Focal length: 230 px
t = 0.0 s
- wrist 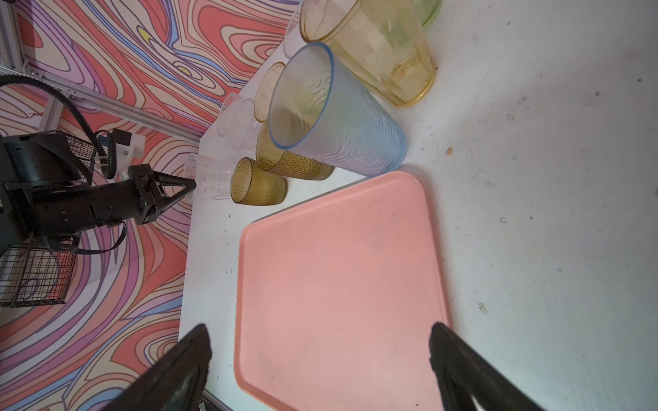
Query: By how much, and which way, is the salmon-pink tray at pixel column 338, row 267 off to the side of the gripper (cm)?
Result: Right: 2.5 cm.
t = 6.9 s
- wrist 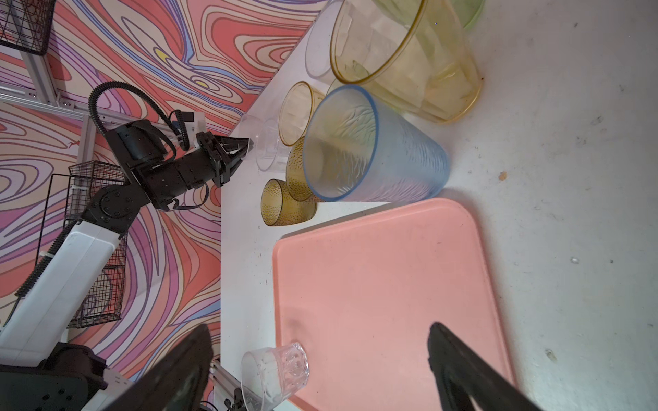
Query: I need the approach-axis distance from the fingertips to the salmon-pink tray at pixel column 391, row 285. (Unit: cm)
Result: 15.3 cm.
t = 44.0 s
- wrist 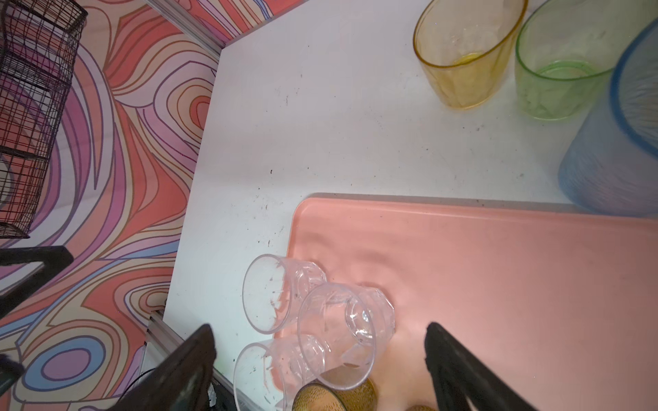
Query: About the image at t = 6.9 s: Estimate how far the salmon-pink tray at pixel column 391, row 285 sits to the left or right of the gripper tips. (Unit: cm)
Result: Right: 9.0 cm.
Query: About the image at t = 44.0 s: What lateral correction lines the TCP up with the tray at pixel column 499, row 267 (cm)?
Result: Right: 17.7 cm.
